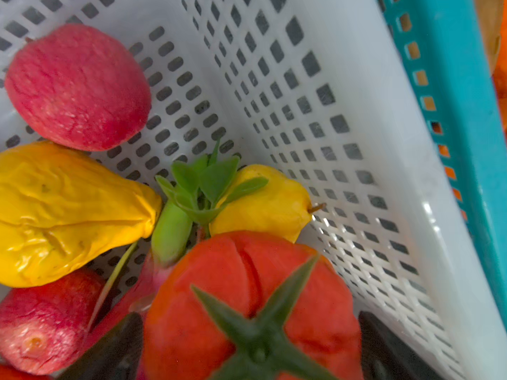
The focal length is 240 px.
If someone looks at this photo as it is, which side, right or left, should they search for the yellow pear seen at (46, 212)?
left
If the photo were rotated 90 degrees clockwise, would the red-orange tomato seen at (217, 280) appear above or below the yellow pear seen at (46, 212)?
below
Looking from the bottom of the picture upward, is the red-orange tomato seen at (217, 280) seen later than the yellow pear seen at (46, 212)?
no
